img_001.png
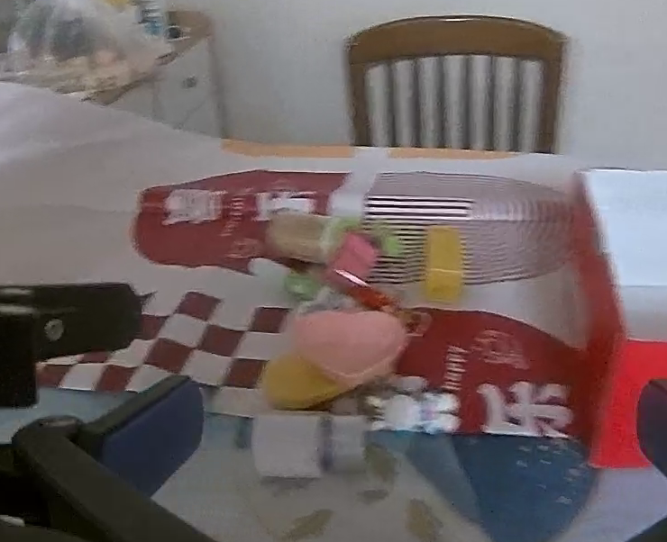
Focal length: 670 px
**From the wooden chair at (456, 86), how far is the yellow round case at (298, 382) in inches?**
41.8 inches.

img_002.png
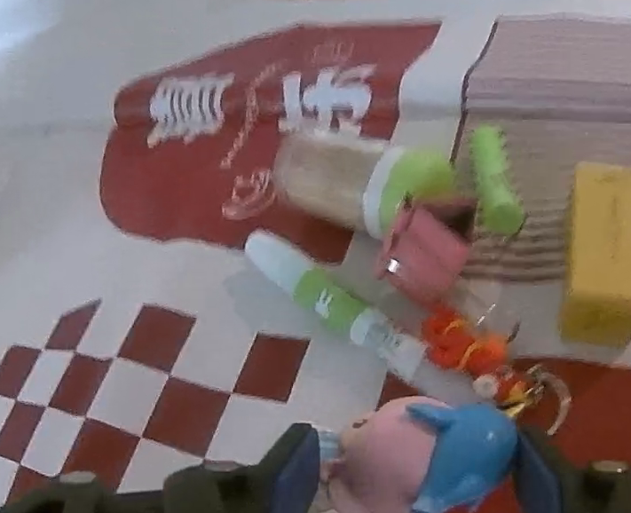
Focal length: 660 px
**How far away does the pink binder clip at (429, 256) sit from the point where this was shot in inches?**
10.3 inches.

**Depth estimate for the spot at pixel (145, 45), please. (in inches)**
21.0 inches.

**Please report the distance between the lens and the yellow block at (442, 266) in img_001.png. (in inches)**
20.9 inches.

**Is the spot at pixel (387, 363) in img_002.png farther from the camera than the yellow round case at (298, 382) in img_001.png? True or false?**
False.

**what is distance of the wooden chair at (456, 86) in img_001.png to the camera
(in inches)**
53.9 inches.

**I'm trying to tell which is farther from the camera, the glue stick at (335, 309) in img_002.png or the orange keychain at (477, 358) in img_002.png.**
The glue stick.

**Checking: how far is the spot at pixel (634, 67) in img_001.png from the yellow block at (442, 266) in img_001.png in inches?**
39.9 inches.

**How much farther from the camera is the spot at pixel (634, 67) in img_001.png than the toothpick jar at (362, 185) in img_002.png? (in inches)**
38.5 inches.

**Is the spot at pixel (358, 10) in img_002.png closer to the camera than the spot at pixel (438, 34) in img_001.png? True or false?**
True.

